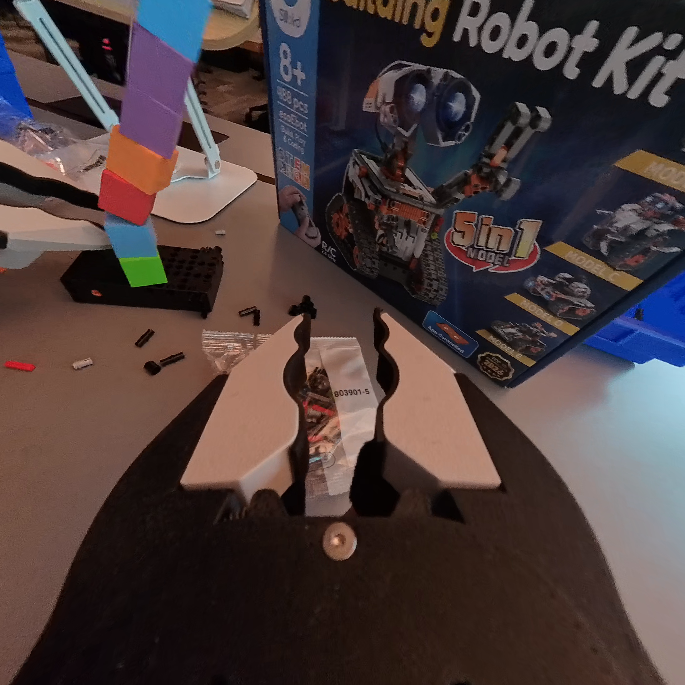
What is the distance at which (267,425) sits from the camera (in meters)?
0.075

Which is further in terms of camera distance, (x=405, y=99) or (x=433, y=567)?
(x=405, y=99)

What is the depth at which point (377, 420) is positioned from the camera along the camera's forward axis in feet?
0.256

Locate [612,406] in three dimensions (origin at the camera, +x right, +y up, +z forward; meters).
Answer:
(0.253, -0.060, 0.270)

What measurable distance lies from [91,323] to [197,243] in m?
0.130

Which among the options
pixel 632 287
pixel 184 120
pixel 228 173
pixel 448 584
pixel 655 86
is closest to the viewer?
pixel 448 584

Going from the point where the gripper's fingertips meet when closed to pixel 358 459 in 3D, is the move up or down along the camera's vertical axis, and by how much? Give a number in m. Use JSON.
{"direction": "down", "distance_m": 0.093}

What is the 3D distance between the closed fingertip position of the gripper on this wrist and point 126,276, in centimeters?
17.9

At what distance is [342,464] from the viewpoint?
0.618 feet

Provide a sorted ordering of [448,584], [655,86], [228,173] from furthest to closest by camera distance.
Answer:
1. [228,173]
2. [655,86]
3. [448,584]

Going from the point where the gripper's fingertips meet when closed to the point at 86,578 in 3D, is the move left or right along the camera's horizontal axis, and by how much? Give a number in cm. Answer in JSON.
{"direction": "left", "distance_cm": 4.3}

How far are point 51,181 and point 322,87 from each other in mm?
201

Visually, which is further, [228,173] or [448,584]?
[228,173]

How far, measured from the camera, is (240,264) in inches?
11.91

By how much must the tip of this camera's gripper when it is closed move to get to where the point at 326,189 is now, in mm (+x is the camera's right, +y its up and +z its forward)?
(-15, 129, 118)

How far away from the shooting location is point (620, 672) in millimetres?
40

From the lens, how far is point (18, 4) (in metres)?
0.262

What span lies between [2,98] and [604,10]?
0.568 meters

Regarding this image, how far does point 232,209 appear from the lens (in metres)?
0.361

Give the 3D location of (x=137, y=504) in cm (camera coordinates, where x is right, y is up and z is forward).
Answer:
(-4.1, -3.3, 5.8)

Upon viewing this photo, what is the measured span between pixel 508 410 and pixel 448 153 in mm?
205

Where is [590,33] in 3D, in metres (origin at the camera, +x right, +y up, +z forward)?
(0.103, 0.128, 0.119)

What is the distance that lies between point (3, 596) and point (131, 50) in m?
0.261

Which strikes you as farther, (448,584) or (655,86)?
(655,86)

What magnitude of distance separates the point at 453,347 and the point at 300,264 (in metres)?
0.183

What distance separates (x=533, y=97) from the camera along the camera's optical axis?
0.141m

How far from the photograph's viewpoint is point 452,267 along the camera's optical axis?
224 millimetres
